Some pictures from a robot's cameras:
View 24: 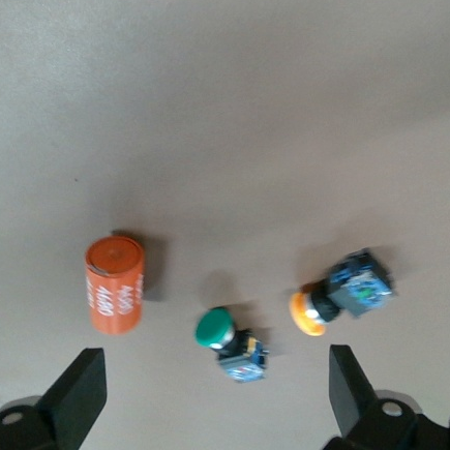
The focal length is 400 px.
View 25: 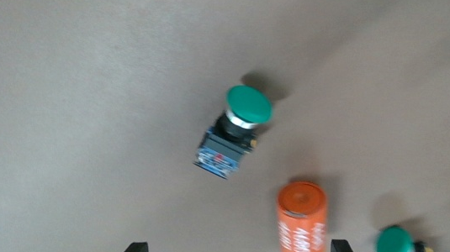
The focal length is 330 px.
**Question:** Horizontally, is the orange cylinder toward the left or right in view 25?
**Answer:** right

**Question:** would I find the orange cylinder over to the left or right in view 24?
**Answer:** left

